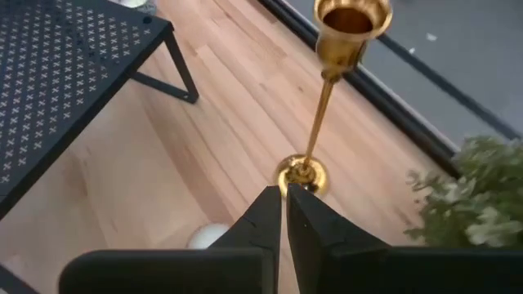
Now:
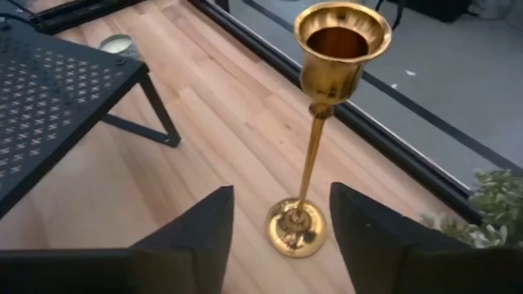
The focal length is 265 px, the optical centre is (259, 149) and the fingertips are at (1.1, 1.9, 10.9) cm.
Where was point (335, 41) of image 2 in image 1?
[346, 19]
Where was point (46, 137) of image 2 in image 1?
[75, 102]
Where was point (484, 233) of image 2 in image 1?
[457, 185]
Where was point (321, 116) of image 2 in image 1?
[331, 80]
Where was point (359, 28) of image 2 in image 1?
[366, 10]
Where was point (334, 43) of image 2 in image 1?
[345, 21]
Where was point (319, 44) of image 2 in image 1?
[333, 21]
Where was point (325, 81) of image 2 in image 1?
[336, 51]
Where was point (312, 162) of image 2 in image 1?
[320, 121]
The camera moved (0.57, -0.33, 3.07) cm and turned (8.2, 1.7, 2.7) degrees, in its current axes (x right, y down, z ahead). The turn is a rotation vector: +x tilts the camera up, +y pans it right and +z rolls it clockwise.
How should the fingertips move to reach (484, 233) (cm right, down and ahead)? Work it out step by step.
In image 1: (457, 185)
Lens distortion: small
Without the rotation = (457, 185) rotated by (-8.2, -1.7, -2.7) degrees = (453, 214)
Disparity in x = 453 - 484 = -31 px
Pixels from centre = 453 - 259 = 194 px
Depth = (focal length * move right - pixels from centre * move ahead) / disparity = (265 * 0.57 - 194 * 3.07) / (-31) = (151.05 - 595.58) / (-31) = -444.53 / (-31) = 14.3 cm
Right of the camera ≈ 12.3 cm
Down from the camera ≈ 4.7 cm
From the fingertips = (right, down, depth) - fingertips = (12.3, 4.7, 14.3) - (1.1, 1.9, 10.9) = (11.2, 2.8, 3.4) cm
Between the fingers? no
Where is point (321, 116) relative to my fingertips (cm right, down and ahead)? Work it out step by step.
In image 1: (331, 80)
Lens distortion: small
Without the rotation = (331, 80) rotated by (-8.2, -1.7, -2.7) degrees = (318, 117)
Disparity in x = 318 - 321 = -3 px, too small to triangulate
Depth ≈ 12.2 cm
Right of the camera = (x - centre x) * depth / focal length = (321 - 259) * 12.2 / 265 = 2.9 cm
Down from the camera = (y - centre y) * depth / focal length = (116 - 149) * 12.2 / 265 = -1.5 cm
From the fingertips = (right, down, depth) - fingertips = (2.9, -1.5, 12.2) - (1.1, 1.9, 10.9) = (1.8, -3.4, 1.3) cm
Between the fingers? no
